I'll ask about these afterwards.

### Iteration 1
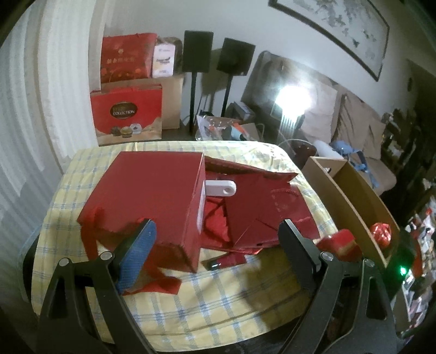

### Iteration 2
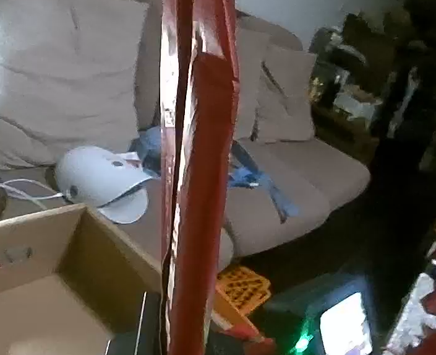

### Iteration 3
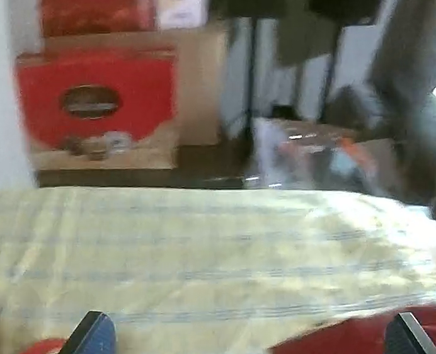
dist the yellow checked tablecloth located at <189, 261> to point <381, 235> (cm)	21.6
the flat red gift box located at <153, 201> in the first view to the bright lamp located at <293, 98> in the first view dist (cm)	72.2
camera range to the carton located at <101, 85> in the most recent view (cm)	68.9
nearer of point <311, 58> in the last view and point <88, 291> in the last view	point <88, 291> in the last view
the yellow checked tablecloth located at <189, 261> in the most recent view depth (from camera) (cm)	36.9
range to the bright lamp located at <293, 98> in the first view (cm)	62.6
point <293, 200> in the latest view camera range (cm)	46.2
